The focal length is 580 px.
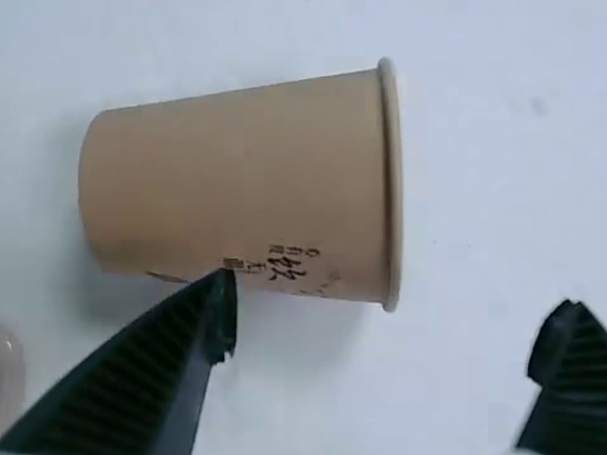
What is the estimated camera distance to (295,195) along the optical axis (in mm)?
141

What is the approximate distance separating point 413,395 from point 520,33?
0.142m

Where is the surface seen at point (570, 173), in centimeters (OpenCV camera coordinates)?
(9.7, -2.0, 22.1)

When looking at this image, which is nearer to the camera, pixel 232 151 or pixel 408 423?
pixel 232 151

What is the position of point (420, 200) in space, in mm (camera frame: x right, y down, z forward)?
(42, -10, 216)

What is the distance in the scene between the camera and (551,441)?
87mm

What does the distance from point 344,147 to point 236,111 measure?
0.033m

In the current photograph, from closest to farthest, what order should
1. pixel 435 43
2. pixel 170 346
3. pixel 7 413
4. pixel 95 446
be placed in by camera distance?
pixel 95 446 → pixel 170 346 → pixel 7 413 → pixel 435 43

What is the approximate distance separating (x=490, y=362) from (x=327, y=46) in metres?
0.130

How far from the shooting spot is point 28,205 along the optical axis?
0.206m

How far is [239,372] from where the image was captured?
0.665ft

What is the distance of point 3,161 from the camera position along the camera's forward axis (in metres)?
0.208

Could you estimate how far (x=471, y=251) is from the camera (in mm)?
215

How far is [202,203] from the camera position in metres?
0.149

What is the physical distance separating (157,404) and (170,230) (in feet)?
0.223

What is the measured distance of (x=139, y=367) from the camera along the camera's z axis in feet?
0.330

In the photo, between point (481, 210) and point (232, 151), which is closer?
point (232, 151)

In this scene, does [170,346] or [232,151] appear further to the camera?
[232,151]

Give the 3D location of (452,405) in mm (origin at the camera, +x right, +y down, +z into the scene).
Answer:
(51, 61, 207)

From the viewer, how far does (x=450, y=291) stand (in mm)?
212

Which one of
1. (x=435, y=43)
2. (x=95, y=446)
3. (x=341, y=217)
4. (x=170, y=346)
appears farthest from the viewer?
(x=435, y=43)

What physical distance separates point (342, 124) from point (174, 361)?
0.069 metres
